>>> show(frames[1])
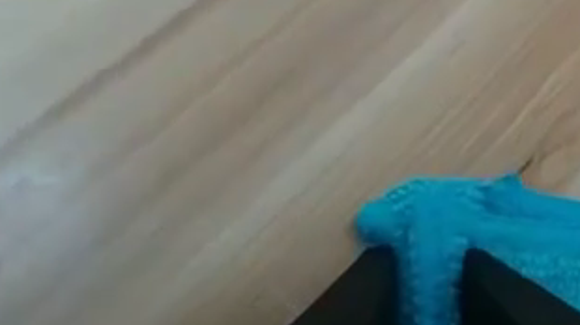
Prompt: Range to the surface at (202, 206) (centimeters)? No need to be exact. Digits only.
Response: 9

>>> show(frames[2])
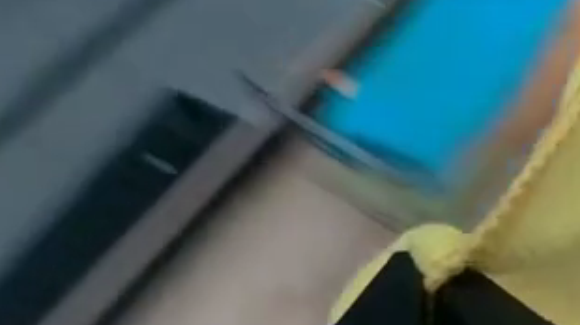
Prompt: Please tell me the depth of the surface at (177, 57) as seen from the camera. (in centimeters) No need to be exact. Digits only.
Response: 196

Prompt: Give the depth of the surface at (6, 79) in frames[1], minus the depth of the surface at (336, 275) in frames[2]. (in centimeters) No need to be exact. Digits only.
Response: -32

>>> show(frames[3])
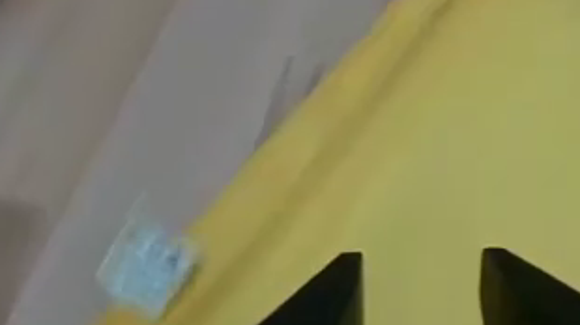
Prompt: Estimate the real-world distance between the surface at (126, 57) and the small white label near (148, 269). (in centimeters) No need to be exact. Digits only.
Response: 8

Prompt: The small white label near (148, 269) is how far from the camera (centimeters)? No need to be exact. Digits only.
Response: 17

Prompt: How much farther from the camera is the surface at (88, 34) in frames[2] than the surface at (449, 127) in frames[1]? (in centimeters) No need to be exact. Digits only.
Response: 204

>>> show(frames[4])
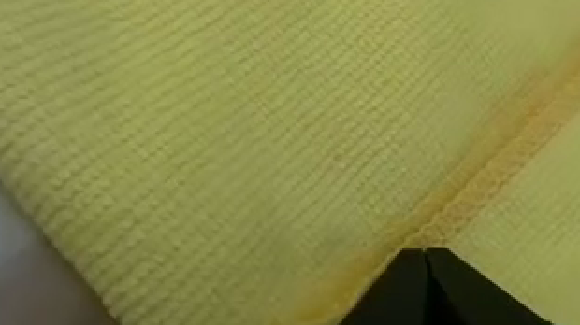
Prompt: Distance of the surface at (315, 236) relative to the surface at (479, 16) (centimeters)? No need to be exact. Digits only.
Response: 6

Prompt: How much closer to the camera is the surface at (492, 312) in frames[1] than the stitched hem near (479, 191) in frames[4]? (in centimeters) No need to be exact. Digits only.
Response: 3

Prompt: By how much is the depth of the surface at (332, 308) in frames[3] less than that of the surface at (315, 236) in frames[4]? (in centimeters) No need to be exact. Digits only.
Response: 2

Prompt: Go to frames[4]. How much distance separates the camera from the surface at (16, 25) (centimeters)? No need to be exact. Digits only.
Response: 9

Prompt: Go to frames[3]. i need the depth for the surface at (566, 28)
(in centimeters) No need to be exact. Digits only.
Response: 23

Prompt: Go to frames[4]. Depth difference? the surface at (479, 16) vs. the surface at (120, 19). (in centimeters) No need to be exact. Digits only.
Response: 3

